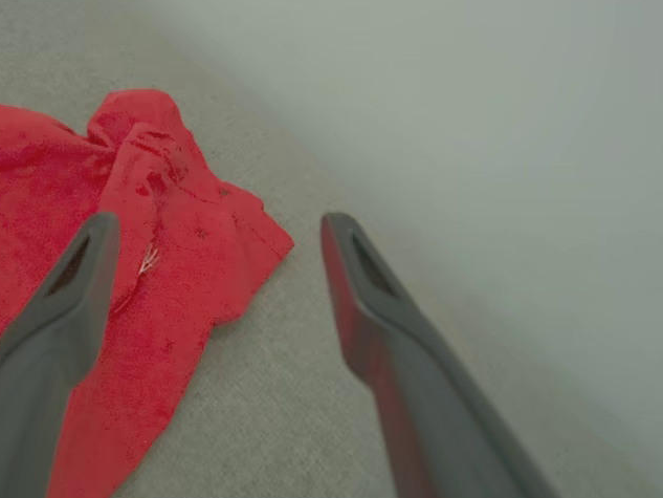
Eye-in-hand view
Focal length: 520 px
Question: Pixel (393, 321) — depth, in cm?
Answer: The camera is separated from pixel (393, 321) by 8.4 cm.

Question: Please report the distance between the lens and pixel (295, 445). Measure in cm.
Answer: The range from the camera to pixel (295, 445) is 28.0 cm.

Question: What is the depth value of pixel (455, 312), in cm?
Answer: The camera is separated from pixel (455, 312) by 42.5 cm.

Question: Estimate how far pixel (100, 135) lies from pixel (295, 445) in the physical scene. Measure in cm.
Answer: The Euclidean distance from pixel (295, 445) to pixel (100, 135) measures 21.7 cm.

Question: How far apart are pixel (498, 261) and pixel (455, 312) in real space, point to point, in cm?
Answer: The estimated distance from pixel (455, 312) to pixel (498, 261) is 17.9 cm.

Question: Work out how far pixel (308, 484) is from the camera's viewpoint. Measure in cm.
Answer: The scene depth at pixel (308, 484) is 27.1 cm.

